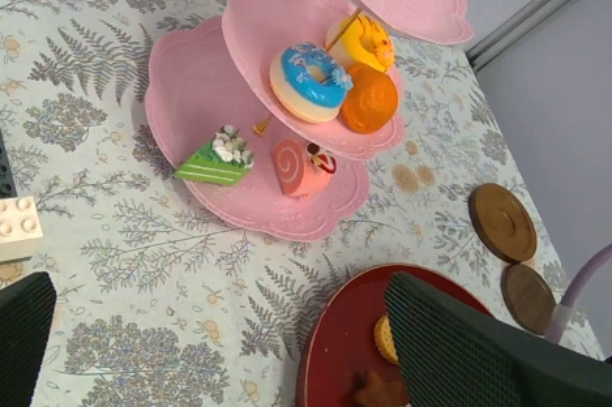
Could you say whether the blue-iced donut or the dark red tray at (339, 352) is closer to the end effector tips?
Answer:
the blue-iced donut
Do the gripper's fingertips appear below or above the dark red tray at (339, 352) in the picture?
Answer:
above
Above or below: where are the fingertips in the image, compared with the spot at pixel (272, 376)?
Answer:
above
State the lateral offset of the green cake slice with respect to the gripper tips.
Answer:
9 mm to the left
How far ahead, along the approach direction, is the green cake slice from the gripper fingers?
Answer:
264 mm
